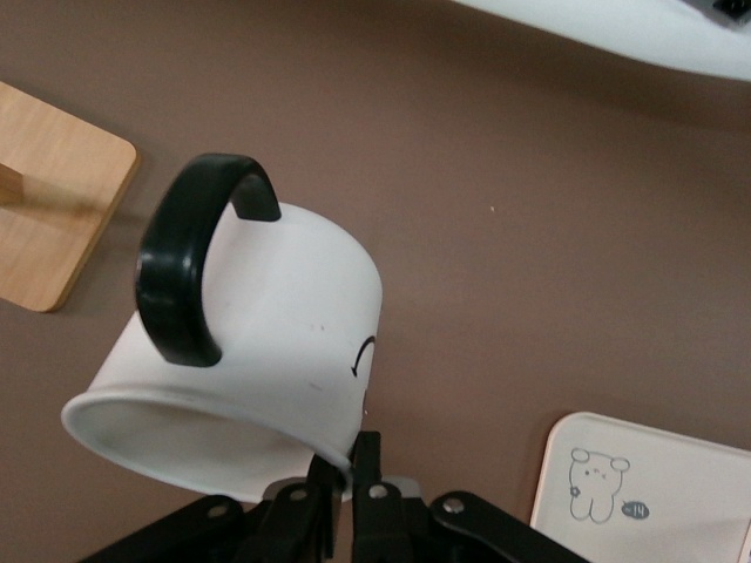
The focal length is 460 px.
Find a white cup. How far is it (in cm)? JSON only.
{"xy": [279, 313], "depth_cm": 12.6}
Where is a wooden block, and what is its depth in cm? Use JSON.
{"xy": [12, 181], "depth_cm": 35.8}
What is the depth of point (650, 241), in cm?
44.7
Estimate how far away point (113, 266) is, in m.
0.384
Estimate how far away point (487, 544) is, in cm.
9.5
